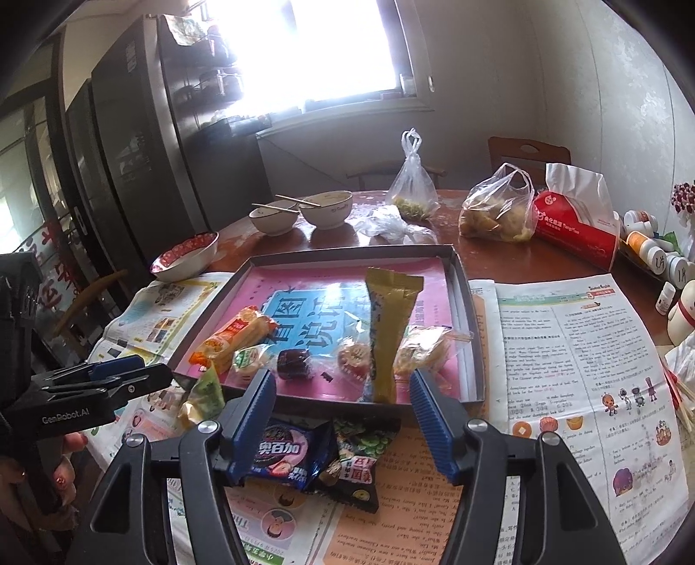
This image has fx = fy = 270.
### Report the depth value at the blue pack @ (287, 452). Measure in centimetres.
Around 16.7 cm

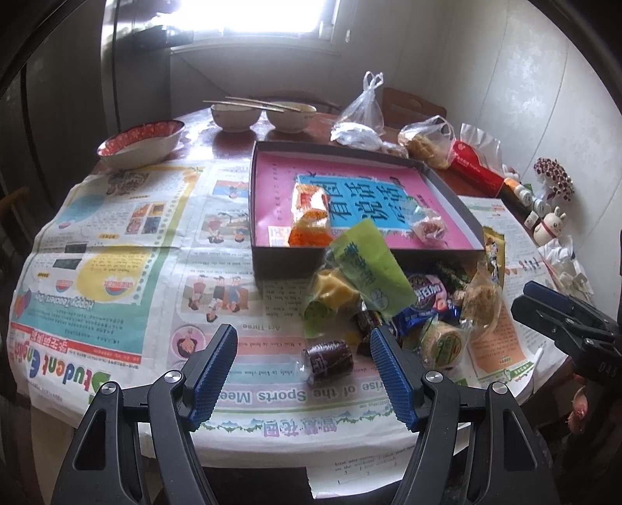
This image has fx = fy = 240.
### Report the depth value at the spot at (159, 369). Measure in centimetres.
Around 13.8 cm

